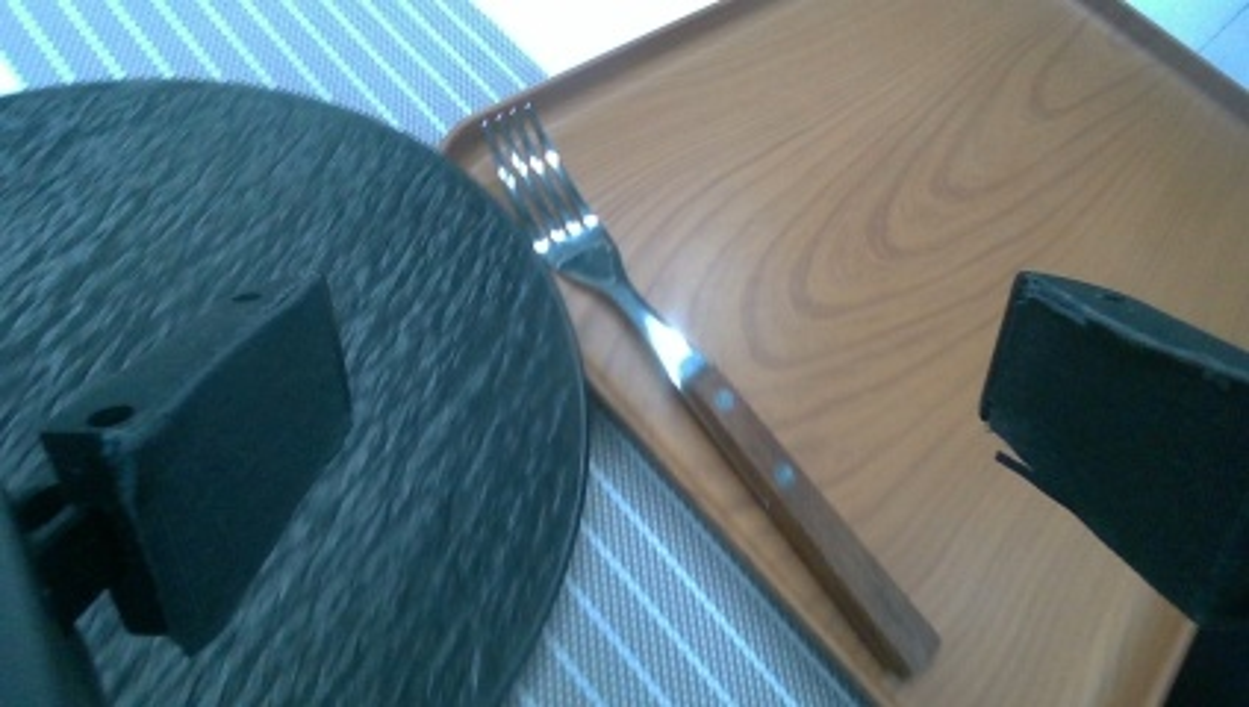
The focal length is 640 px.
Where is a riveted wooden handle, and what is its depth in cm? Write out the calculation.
Location: (899, 637)
Edges: (691, 382), (924, 667)
Apparent size = sqrt((924 - 691)^2 + (667 - 382)^2) = 368 px
Actual size: about 9.7 cm
Distance = focal length * actual size / apparent size = 640 * 9.7 / 368 = 16.9 cm
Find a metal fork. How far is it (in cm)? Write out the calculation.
Location: (575, 245)
Edges: (487, 118), (913, 672)
Apparent size = sqrt((913 - 487)^2 + (672 - 118)^2) = 699 px
Actual size: about 21.3 cm
Distance = focal length * actual size / apparent size = 640 * 21.3 / 699 = 19.5 cm
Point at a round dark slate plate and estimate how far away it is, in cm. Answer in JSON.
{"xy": [192, 190], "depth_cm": 18.1}
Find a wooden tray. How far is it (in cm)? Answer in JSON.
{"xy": [838, 154], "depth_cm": 25.8}
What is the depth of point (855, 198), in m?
0.248
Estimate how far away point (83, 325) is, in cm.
16.1
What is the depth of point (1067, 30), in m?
0.340
